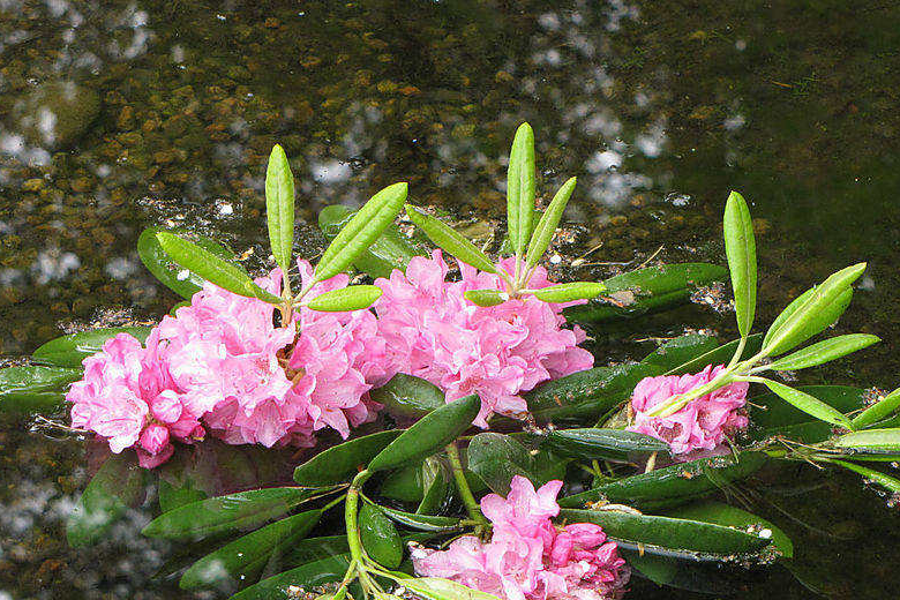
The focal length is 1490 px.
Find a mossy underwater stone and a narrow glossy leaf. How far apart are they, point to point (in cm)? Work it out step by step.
Mossy underwater stone: pixel (57, 113), depth ≈ 124.5 cm
Narrow glossy leaf: pixel (670, 484), depth ≈ 90.5 cm
Gap in the image plane ≈ 54.6 cm
Depth gap = 124.5 − 90.5 = 34.0 cm
Distance = √(gap in the image plane² + depth gap²) = √(54.6² + 34.0²) = 64.3 cm
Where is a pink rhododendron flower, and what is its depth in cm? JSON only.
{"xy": [541, 590], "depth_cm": 84.8}
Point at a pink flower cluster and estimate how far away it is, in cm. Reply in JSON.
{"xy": [232, 375], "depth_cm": 87.7}
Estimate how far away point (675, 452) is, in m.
0.933
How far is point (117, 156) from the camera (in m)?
1.212
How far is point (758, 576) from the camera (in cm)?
93.4
